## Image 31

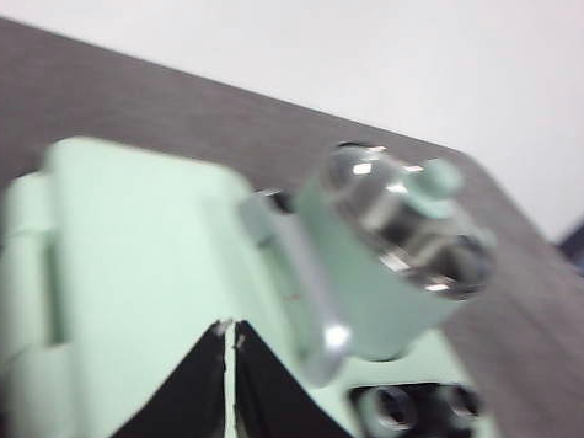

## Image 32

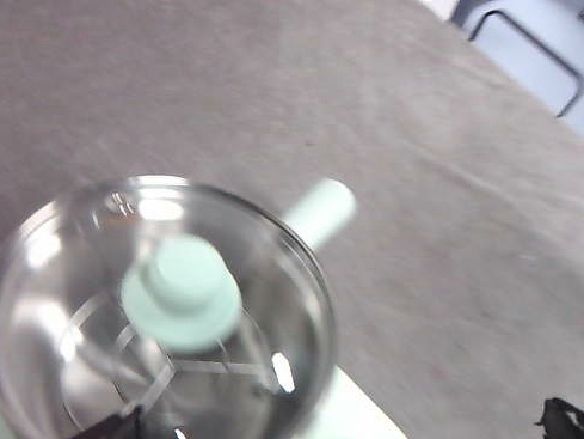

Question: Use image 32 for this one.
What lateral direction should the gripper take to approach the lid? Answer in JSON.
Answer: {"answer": "left"}

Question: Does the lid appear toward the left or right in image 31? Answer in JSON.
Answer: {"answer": "right"}

